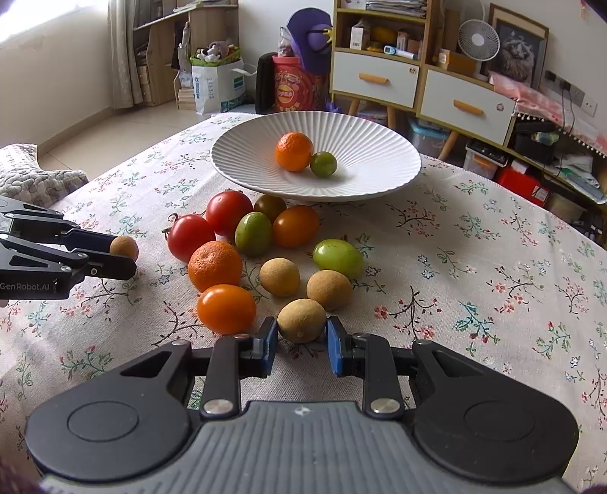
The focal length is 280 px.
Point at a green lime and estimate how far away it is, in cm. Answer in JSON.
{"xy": [323, 163], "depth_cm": 26.4}
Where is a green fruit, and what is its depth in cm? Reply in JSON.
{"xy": [336, 254], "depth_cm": 17.9}
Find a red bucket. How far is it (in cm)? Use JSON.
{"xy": [300, 89], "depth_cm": 115.2}
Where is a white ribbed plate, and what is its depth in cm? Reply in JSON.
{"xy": [378, 162], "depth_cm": 27.2}
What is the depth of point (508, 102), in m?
0.673
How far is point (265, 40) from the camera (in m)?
1.240
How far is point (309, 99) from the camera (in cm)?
119.5
